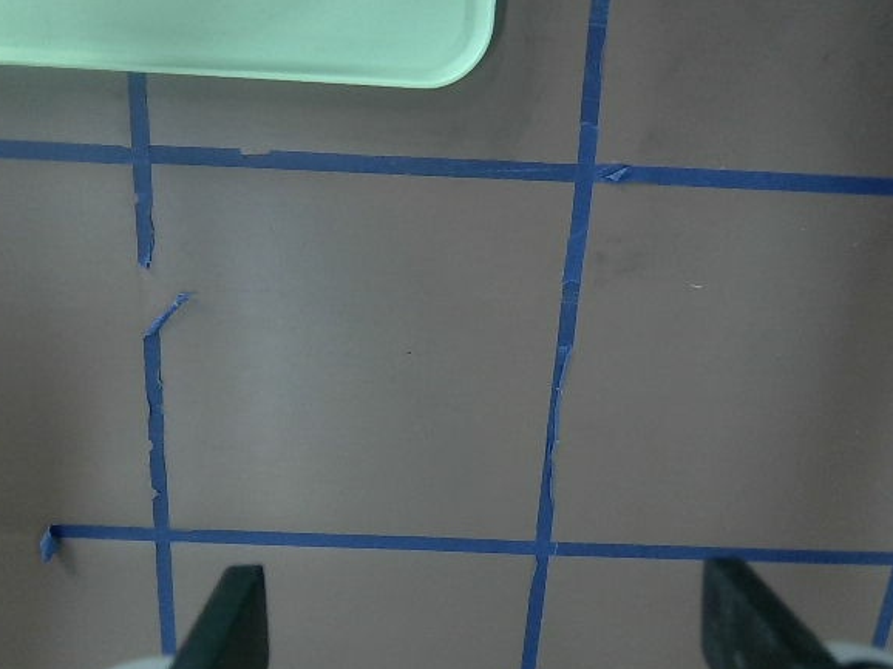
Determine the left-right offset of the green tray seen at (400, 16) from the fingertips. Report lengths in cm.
left 2.7
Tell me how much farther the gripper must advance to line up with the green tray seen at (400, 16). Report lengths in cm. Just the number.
23.4
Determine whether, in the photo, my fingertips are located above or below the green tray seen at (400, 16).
below
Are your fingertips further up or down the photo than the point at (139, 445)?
down
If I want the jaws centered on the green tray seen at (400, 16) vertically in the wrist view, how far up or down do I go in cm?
up 19.2
